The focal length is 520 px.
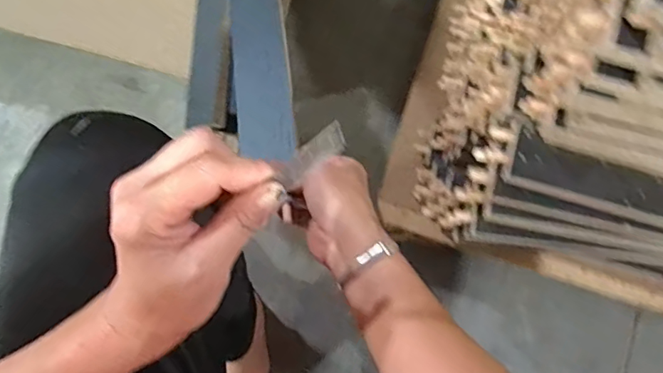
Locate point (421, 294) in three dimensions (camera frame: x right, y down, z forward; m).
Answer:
(0.060, 0.072, 0.361)

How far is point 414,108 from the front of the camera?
25.99 inches

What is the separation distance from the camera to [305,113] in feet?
2.407

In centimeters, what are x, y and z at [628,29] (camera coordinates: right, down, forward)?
(16.3, -8.7, 29.0)

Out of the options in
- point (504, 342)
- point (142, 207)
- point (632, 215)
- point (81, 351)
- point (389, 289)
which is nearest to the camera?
point (142, 207)

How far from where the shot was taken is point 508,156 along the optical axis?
462 mm

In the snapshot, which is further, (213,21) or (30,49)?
(30,49)

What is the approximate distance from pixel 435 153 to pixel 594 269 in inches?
9.22

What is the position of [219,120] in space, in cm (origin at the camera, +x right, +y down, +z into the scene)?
(-12.5, -7.4, 57.4)

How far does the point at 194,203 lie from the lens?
0.840 ft

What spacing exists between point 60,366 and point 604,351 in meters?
0.706

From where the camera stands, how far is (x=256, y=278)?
2.347 ft

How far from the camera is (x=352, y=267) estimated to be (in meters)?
0.388

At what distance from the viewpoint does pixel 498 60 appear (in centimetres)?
50.6

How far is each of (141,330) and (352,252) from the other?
0.166m

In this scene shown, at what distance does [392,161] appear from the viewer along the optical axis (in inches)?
25.78

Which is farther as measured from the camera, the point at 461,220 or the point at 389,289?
the point at 461,220

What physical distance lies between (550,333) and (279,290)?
0.373 m

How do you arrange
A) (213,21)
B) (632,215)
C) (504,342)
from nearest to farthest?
1. (632,215)
2. (213,21)
3. (504,342)

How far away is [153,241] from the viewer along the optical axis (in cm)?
25.1

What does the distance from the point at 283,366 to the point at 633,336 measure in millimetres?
482

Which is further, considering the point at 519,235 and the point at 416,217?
the point at 416,217

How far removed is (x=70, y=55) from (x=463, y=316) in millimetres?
685
